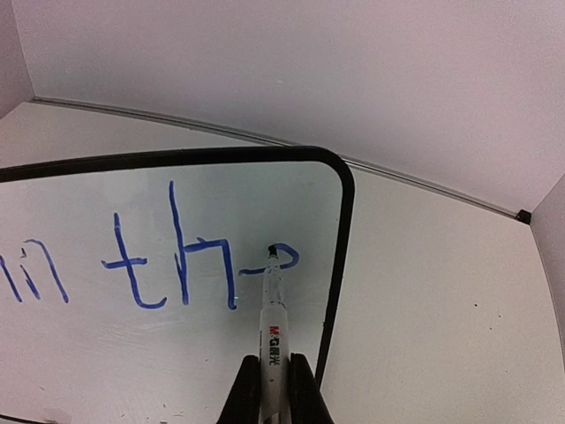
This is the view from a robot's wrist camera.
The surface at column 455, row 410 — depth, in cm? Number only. 23.0
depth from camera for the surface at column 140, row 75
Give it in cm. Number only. 48.4
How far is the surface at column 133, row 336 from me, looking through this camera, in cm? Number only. 14.7
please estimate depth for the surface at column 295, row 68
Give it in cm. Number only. 41.9
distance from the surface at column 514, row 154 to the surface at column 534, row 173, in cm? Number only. 6.9
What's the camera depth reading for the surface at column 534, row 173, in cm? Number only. 40.8
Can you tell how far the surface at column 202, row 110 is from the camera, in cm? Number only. 51.2
